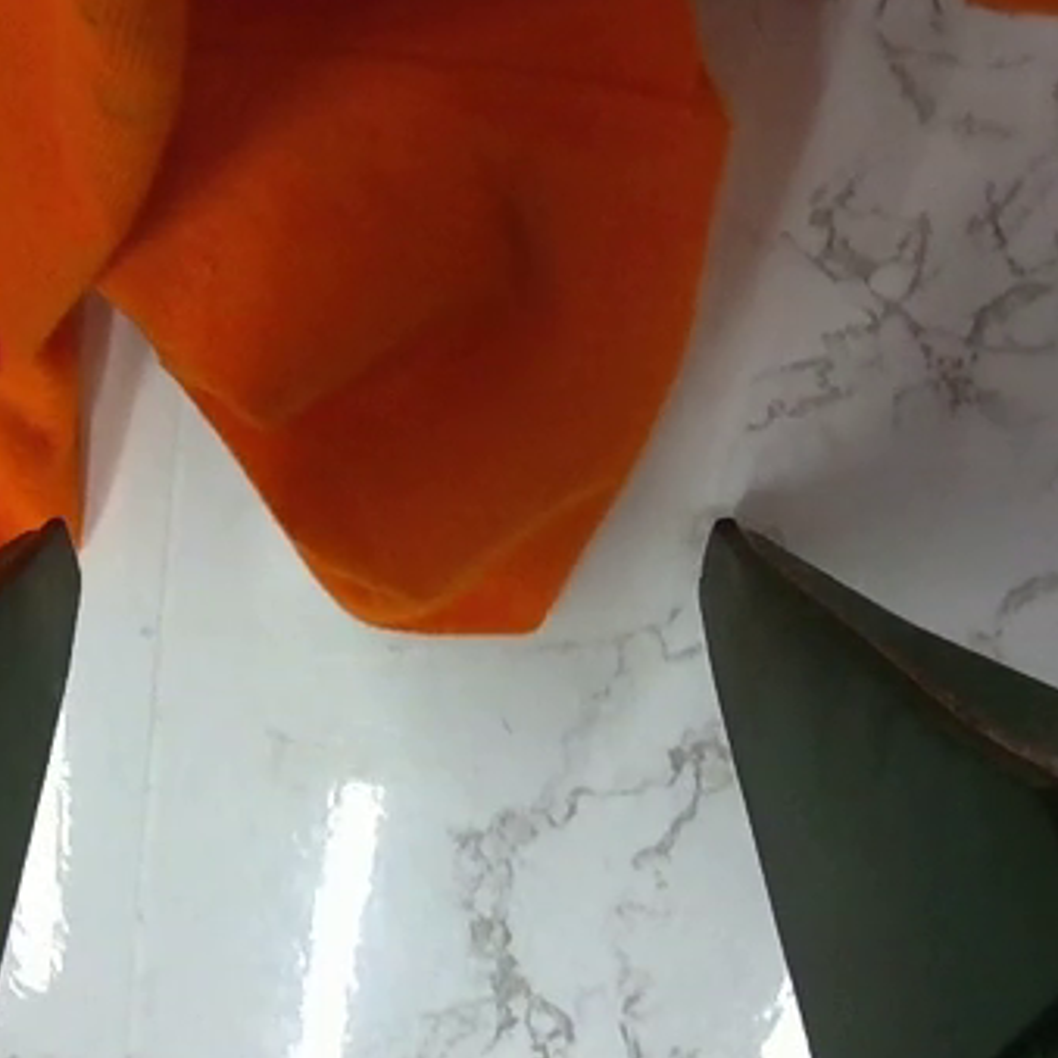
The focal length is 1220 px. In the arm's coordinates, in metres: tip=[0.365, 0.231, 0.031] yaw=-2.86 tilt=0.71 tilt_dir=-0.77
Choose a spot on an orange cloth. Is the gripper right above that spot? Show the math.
Orange cloth: pixel (288, 17)
Where the gripper would land: (387, 563)
Error right in the picture ≈ -0.003 m
Error up in the picture ≈ 0.063 m
Picture right, in the arm's axes = (cos(yaw), sin(yaw)) = (cos(-2.86), sin(-2.86)) = (-0.961, -0.278)
Picture up, in the arm's axes = (-sin(yaw), cos(yaw)) = (0.278, -0.961)
Move = error right × picture right + error up × picture up = -0.003 × (-0.961, -0.278) + 0.063 × (0.278, -0.961) = (0.020, -0.060) m
New position = tip + move = (0.365, 0.231) + (0.020, -0.060) = (0.385, 0.171) m
Distance to move = √(0.020² + (-0.060)²) = 0.063 m
Lined up (within 0.02 m)? 0.063 ≥ 0.02, so no
